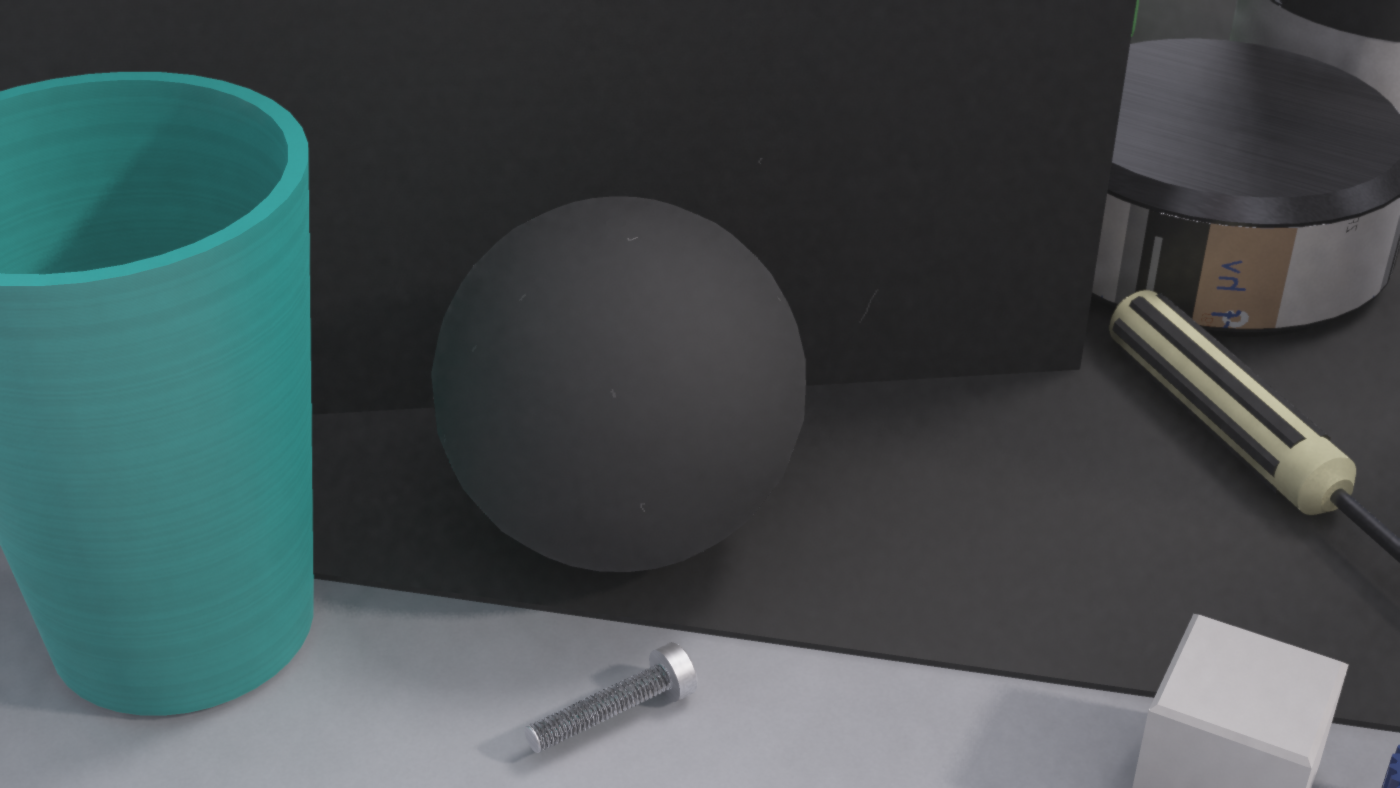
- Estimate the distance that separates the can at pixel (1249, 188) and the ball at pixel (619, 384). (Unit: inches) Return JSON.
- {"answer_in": 6.4}
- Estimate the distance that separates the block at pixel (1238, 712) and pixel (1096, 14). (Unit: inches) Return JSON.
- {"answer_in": 5.4}
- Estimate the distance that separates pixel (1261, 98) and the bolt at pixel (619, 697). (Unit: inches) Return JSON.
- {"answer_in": 8.5}
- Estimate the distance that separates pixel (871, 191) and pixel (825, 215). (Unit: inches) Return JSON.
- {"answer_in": 0.4}
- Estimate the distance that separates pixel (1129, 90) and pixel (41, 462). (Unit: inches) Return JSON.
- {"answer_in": 10.2}
